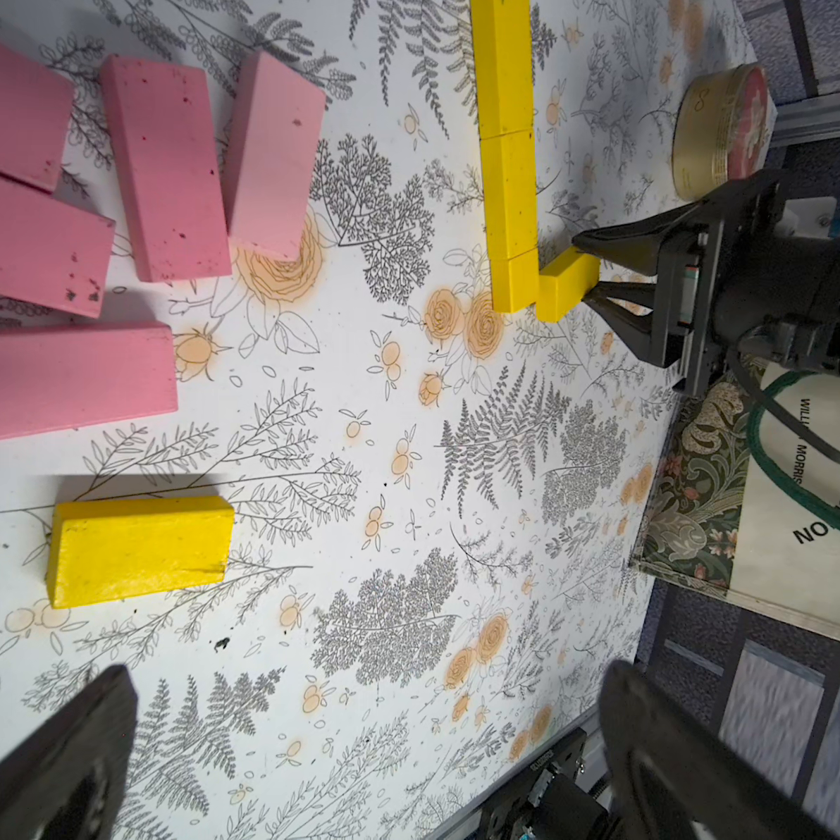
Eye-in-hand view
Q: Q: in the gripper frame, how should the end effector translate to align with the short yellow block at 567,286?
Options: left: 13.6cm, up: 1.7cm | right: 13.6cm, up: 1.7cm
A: right: 13.6cm, up: 1.7cm
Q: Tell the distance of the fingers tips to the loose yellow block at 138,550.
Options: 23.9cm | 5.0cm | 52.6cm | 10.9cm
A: 10.9cm
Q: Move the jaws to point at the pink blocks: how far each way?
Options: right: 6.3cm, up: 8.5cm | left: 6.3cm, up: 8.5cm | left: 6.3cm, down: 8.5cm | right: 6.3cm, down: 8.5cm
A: left: 6.3cm, up: 8.5cm
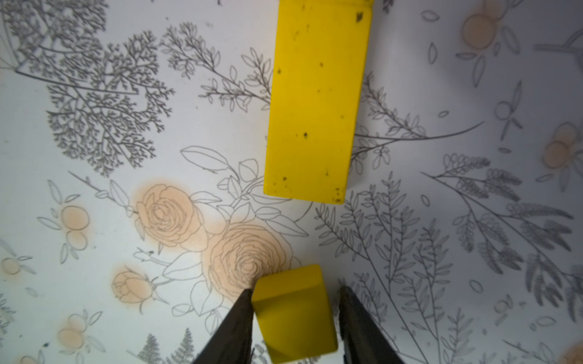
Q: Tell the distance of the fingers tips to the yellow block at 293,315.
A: 1.2cm.
